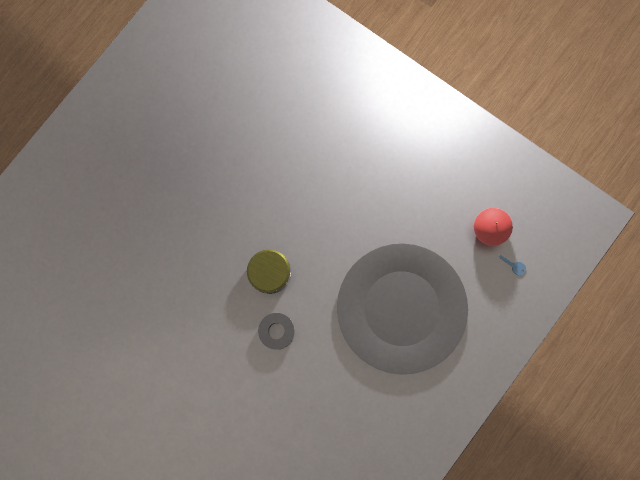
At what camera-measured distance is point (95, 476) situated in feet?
4.65

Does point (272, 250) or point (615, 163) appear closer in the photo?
point (272, 250)

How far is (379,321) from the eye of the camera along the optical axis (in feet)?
4.71

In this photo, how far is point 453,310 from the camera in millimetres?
1424

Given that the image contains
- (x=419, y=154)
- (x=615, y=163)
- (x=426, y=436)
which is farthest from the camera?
(x=615, y=163)

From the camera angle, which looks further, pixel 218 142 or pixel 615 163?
pixel 615 163

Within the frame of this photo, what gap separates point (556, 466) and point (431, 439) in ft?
3.01

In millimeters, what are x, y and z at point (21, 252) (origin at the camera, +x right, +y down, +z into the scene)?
(-609, 25, 1499)

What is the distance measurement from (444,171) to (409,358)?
38.1cm

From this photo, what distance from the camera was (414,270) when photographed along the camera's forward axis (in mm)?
1446

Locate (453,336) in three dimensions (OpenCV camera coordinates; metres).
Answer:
(0.257, 0.186, 1.413)

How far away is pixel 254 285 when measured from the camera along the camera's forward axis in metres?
1.43

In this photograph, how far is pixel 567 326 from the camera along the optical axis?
2.20 meters

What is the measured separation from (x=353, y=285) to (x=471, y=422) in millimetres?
343

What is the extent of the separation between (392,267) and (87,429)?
67.4 cm

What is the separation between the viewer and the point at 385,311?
143.7 cm

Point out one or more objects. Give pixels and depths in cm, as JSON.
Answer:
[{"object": "can", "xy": [269, 271], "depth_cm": 143.1}]

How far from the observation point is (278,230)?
1.48 metres
